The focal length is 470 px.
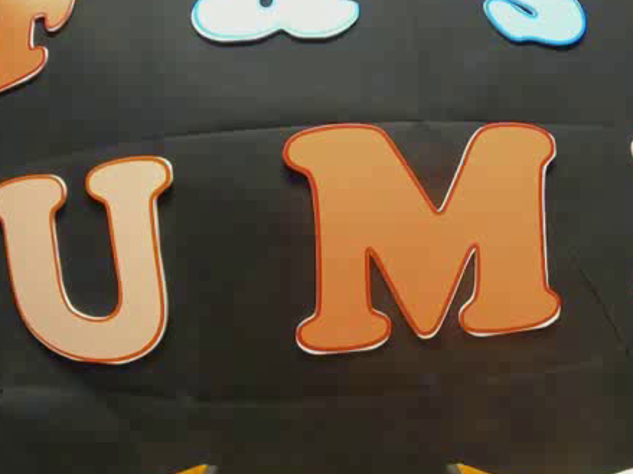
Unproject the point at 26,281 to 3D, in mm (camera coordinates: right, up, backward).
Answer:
(-434, -71, -590)

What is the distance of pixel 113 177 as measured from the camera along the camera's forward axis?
588 millimetres

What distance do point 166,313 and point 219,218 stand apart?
0.16 meters

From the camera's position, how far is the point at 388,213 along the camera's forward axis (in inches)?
23.30

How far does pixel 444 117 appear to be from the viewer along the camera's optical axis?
0.60 metres

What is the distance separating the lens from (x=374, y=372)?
599 millimetres

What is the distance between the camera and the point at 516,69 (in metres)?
0.60

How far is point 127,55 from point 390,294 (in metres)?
0.55

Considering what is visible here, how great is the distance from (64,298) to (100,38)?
45.3 centimetres

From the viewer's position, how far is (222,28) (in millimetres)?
601

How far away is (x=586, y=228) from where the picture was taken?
59.6 cm

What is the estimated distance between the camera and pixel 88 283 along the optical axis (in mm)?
590

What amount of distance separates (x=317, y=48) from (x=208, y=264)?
0.37 m

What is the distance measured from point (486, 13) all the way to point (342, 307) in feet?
1.83

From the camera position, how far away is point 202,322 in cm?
59.0

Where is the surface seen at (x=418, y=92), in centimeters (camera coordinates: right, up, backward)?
(14.2, 23.0, -60.5)

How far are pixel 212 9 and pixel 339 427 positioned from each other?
2.362ft

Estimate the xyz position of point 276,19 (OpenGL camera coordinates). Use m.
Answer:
(-0.059, 0.361, -0.604)
